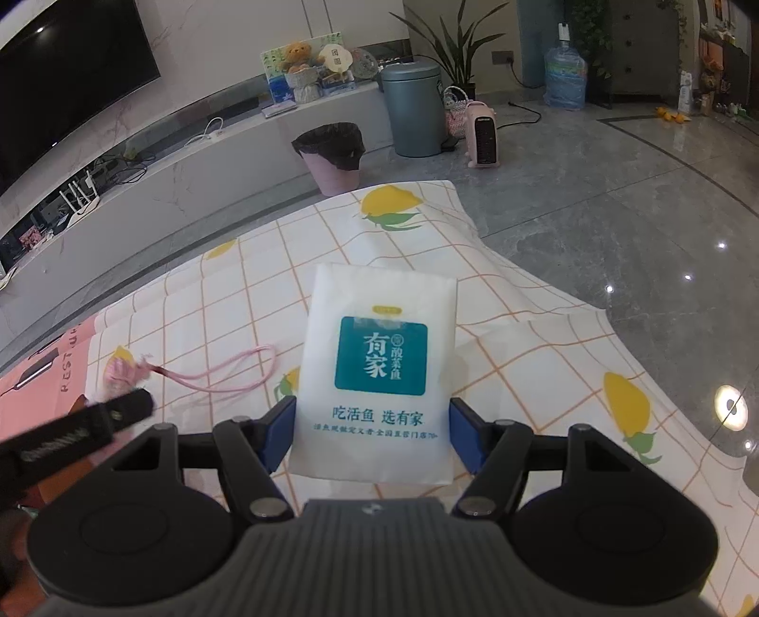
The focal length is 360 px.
Q1. Hey, how wide's the white tissue pack?
A1. 2.3 inches.

Q2. At what distance from the camera does the grey bin appear?
A2. 45.0 inches.

Q3. What's the camera's distance to the white tissue pack?
A3. 5.5 inches.

Q4. the depth at the pink heater?
A4. 41.7 inches.

